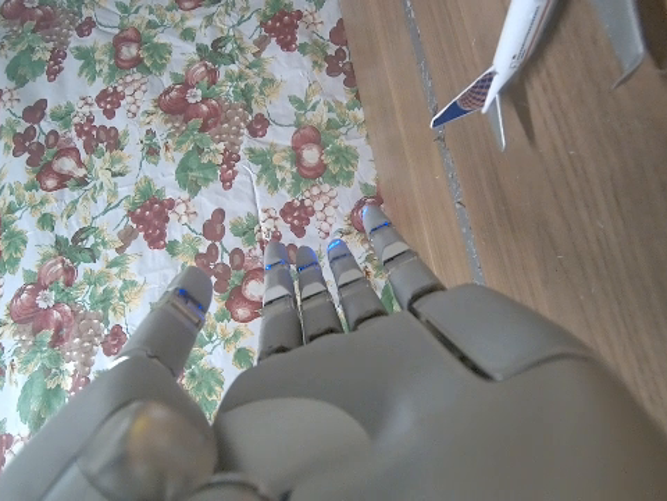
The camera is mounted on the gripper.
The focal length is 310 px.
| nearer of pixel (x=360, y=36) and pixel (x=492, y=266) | Pixel (x=492, y=266) |
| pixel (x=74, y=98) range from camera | 56.9 cm |
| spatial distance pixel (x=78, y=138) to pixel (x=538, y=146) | 70.8 cm |
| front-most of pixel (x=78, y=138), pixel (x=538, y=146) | Pixel (x=538, y=146) |
